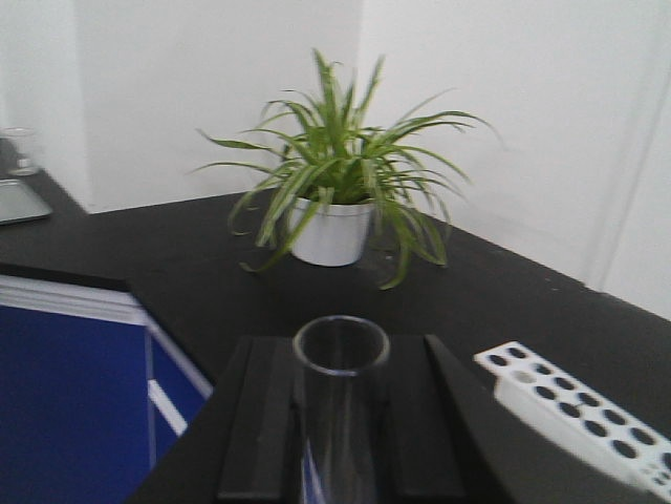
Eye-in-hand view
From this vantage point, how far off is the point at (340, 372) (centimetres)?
10 centimetres

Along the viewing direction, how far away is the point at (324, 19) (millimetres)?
1254 millimetres

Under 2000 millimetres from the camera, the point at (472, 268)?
yes

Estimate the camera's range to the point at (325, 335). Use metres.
0.12 metres

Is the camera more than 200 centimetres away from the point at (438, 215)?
no

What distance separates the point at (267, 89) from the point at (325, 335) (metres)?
1.17 metres

